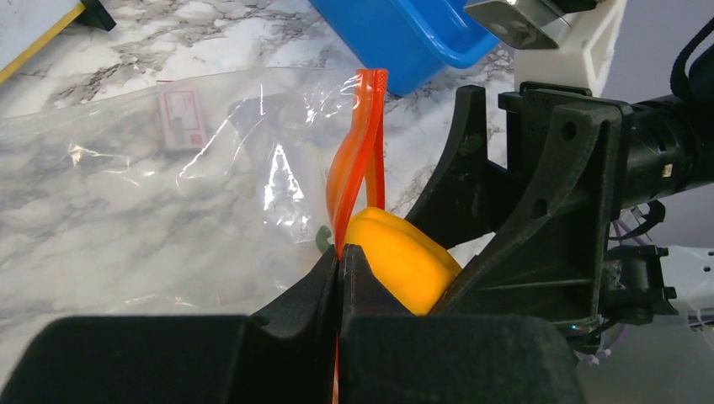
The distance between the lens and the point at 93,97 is 33.3 cm.
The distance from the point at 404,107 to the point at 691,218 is 55.8 cm.
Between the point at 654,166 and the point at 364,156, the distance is 14.9 cm.
